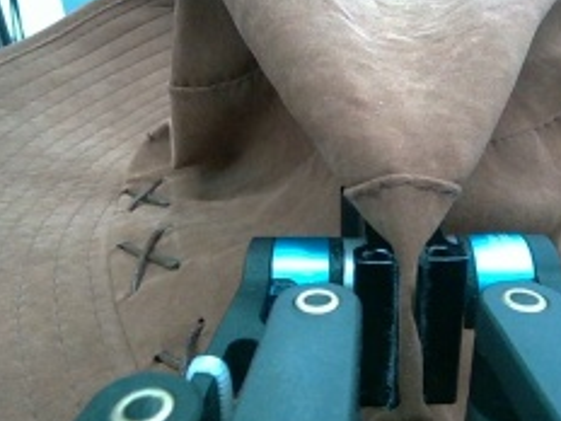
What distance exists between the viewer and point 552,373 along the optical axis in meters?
0.06

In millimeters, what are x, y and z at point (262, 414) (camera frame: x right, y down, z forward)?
(-2, 21, 55)

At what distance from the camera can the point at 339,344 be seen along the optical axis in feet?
0.21

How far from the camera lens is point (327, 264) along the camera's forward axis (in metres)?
0.09

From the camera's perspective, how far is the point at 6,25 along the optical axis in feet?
4.54

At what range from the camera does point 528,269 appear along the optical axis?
81mm

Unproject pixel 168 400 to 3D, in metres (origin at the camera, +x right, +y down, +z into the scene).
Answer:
(-0.012, 0.021, 0.059)

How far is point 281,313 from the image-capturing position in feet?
0.23

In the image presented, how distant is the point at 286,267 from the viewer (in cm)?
8.7

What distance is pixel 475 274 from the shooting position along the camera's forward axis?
82 mm

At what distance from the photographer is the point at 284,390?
0.06 metres
